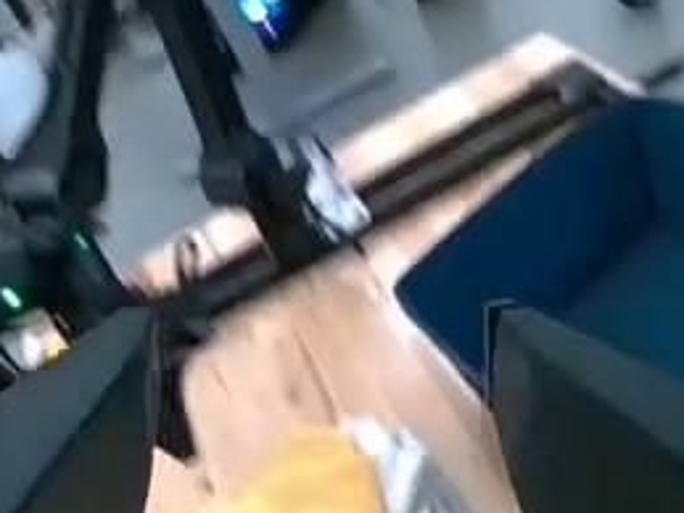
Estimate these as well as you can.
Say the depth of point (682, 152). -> 0.728 meters
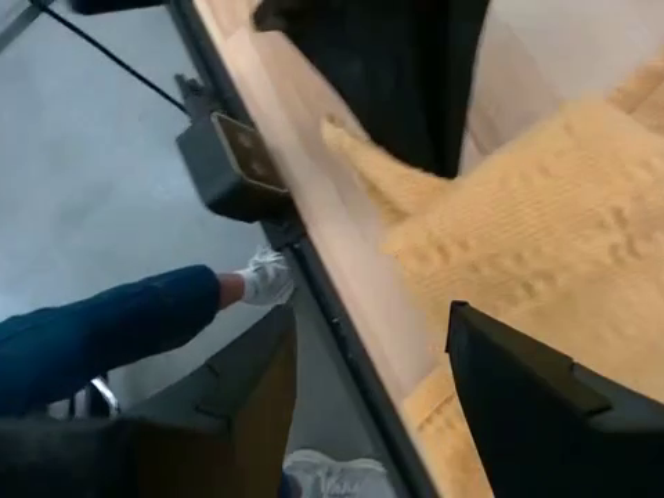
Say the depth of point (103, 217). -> 1.229 meters
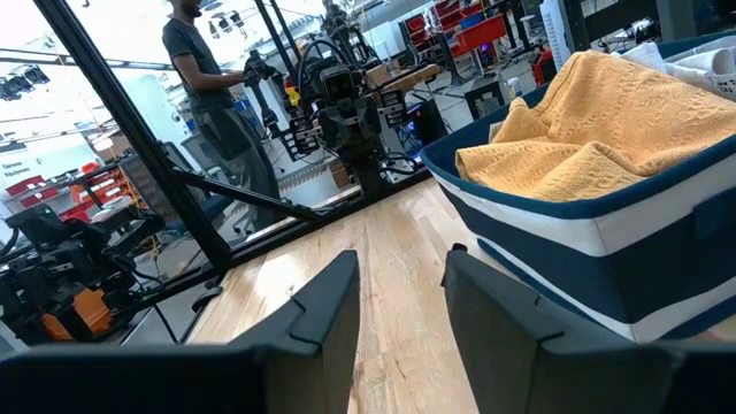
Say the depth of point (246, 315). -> 0.566 meters
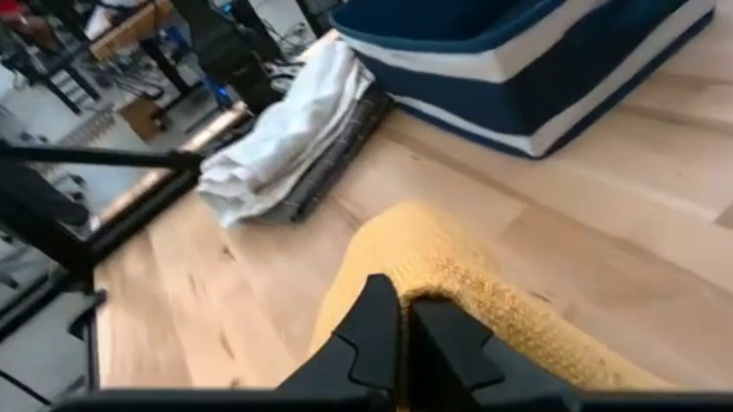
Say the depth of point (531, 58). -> 0.320 meters
